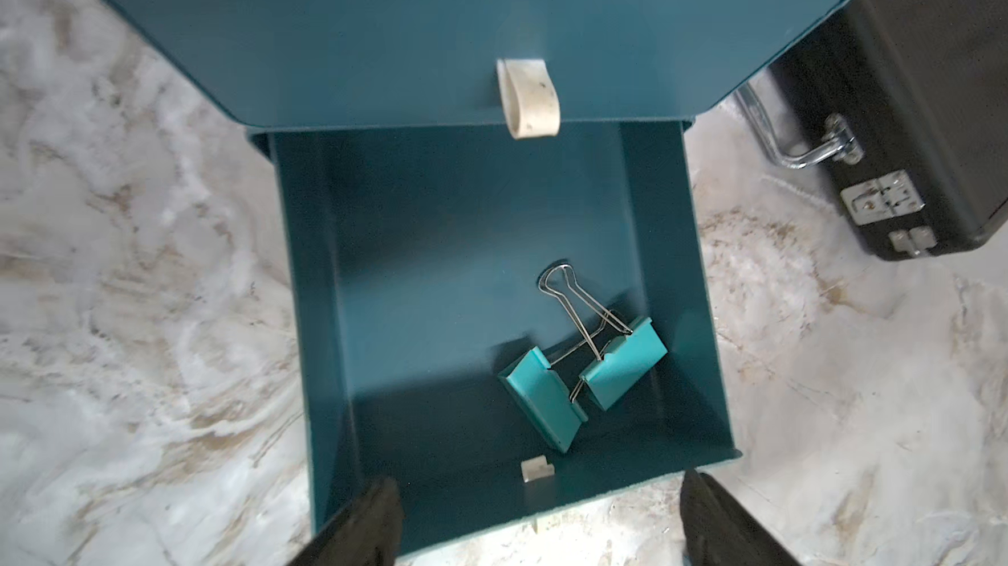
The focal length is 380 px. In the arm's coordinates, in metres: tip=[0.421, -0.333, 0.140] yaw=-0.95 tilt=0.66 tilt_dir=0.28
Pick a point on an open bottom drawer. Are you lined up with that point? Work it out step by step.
Open bottom drawer: pixel (443, 246)
Going straight down, the gripper lands at: (484, 408)
Offset right in the picture ≈ -0.026 m
Offset up in the picture ≈ 0.085 m
Picture right, in the arm's axes = (cos(yaw), sin(yaw)) = (cos(-0.95), sin(-0.95)) = (0.582, -0.813)
Picture up, in the arm's axes = (-sin(yaw), cos(yaw)) = (0.813, 0.582)
Move = offset right · picture right + offset up · picture up = -0.026 · (0.582, -0.813) + 0.085 · (0.813, 0.582) = (0.054, 0.071) m
Target = tip + move = (0.421, -0.333) + (0.054, 0.071) = (0.475, -0.262) m
Length of the move = √(0.054² + 0.071²) = 0.089 m
Lined up (within 0.02 m)? 0.089 ≥ 0.02, so no
